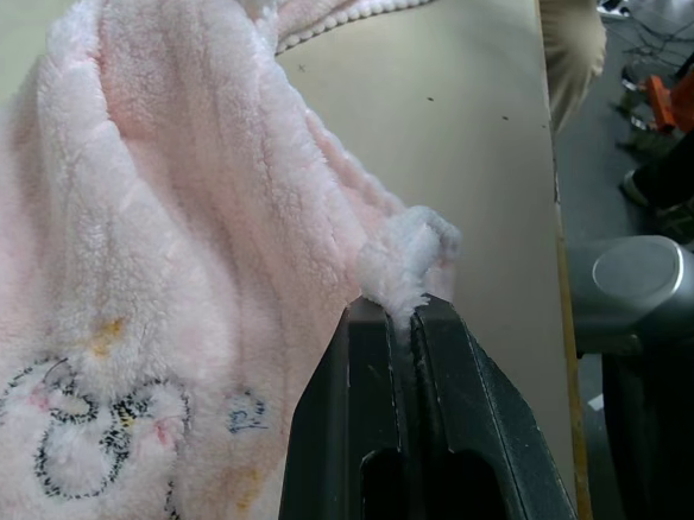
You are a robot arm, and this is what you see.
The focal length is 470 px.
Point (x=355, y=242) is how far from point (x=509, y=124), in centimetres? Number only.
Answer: 15.0
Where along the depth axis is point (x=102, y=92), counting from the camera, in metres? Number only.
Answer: 0.133
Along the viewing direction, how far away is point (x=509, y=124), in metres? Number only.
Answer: 0.224
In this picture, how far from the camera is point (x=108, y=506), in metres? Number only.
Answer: 0.094
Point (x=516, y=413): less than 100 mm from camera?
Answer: Yes
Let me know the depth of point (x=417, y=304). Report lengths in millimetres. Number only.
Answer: 82
